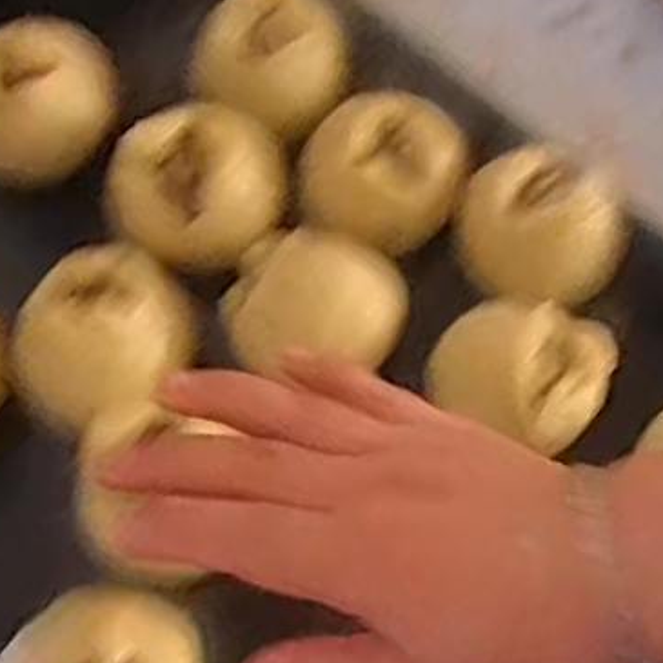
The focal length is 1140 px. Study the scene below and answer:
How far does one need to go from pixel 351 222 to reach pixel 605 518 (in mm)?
229

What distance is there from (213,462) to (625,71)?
361 millimetres

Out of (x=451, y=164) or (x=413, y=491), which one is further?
(x=451, y=164)

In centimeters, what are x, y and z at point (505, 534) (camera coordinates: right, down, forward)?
(5.4, 6.2, 34.8)

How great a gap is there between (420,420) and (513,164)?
7.59 inches

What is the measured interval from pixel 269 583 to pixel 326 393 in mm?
69

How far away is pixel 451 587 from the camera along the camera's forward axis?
34.2 centimetres

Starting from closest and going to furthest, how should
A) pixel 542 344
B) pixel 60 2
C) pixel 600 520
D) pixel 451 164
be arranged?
1. pixel 600 520
2. pixel 542 344
3. pixel 451 164
4. pixel 60 2

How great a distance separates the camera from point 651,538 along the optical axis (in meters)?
0.334

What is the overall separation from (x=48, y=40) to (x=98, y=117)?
1.65 inches

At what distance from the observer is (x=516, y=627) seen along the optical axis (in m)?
0.341

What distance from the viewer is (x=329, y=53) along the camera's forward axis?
0.570 m

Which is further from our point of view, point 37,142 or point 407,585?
point 37,142

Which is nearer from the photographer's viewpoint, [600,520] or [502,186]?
[600,520]

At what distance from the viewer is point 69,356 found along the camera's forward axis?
49.6 cm

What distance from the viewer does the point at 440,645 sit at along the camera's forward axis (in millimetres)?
340

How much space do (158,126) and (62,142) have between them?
1.95 inches

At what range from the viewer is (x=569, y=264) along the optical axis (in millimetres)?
526

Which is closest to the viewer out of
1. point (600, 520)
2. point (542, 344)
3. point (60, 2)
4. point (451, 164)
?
point (600, 520)

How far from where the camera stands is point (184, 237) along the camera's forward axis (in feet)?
1.732

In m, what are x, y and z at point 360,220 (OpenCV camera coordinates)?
(0.014, -0.051, 0.529)

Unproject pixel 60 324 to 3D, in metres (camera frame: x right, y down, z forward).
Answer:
(-0.116, -0.003, 0.502)

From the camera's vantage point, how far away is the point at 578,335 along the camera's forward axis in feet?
1.628
